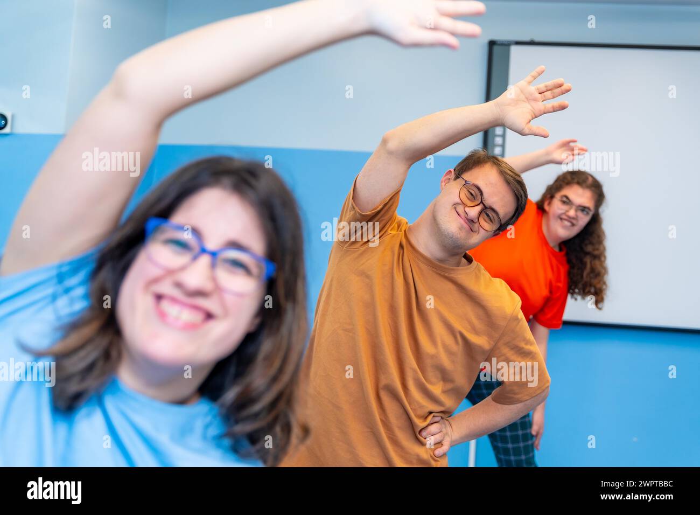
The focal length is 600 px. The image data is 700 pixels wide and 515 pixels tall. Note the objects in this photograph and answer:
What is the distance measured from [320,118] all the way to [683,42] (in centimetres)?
160

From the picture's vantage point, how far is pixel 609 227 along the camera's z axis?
249cm

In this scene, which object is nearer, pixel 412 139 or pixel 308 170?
pixel 412 139

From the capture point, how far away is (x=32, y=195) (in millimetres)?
783

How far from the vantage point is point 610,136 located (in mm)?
2520

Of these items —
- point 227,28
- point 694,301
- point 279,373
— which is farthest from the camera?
point 694,301

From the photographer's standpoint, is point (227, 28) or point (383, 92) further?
point (383, 92)

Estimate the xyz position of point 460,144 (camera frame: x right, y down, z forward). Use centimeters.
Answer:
(48, -50, 260)

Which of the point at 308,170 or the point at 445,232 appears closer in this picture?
the point at 445,232

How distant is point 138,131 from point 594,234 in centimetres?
192

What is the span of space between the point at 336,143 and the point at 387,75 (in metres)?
0.38

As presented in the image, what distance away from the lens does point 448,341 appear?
4.45 feet

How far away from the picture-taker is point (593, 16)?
2592 mm

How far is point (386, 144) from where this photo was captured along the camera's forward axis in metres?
1.27

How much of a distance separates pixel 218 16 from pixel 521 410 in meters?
2.28

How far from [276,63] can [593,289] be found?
6.08 ft

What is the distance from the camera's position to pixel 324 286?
4.74 ft

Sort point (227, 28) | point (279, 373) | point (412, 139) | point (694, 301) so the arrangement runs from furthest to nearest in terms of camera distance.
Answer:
point (694, 301)
point (412, 139)
point (279, 373)
point (227, 28)

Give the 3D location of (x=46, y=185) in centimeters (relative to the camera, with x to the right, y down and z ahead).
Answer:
(-39, -9, 77)

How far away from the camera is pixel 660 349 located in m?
2.52

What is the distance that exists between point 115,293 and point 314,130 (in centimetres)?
200

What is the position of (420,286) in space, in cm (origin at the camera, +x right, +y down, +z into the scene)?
(16, 7, 135)

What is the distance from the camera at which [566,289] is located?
222cm
